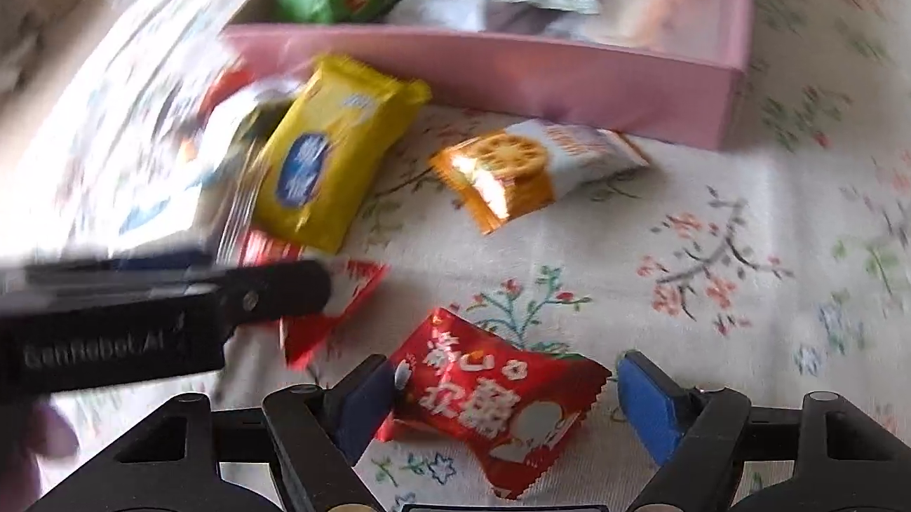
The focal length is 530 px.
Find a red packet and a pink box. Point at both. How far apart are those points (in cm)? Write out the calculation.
Red packet: at (511, 404), depth ~ 12.1 cm
Pink box: at (644, 94), depth ~ 18.5 cm
Gap in the image plane ~ 10.6 cm
Depth gap = 18.5 - 12.1 = 6.4 cm
Straight-line distance = sqrt(gap in the image plane**2 + depth gap**2) = sqrt(10.6**2 + 6.4**2) = 12.4 cm
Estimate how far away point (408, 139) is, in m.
0.229
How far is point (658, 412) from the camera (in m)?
0.101
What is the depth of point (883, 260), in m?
0.159
